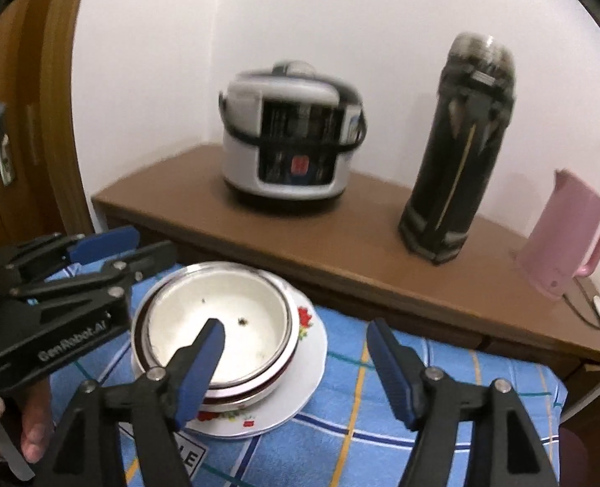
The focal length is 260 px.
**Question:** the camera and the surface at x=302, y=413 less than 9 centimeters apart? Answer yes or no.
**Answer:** No.

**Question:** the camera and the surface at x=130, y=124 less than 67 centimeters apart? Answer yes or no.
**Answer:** Yes.

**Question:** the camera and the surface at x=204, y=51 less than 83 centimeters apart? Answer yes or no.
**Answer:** Yes.

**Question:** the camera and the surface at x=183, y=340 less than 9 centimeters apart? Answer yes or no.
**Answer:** No.

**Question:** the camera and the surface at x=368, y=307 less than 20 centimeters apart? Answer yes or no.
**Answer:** No.

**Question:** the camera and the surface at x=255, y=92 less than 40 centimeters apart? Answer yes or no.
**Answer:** Yes.

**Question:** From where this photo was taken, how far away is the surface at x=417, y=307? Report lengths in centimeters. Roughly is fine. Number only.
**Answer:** 28

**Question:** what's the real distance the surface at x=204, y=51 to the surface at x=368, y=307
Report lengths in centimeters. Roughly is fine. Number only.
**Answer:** 72

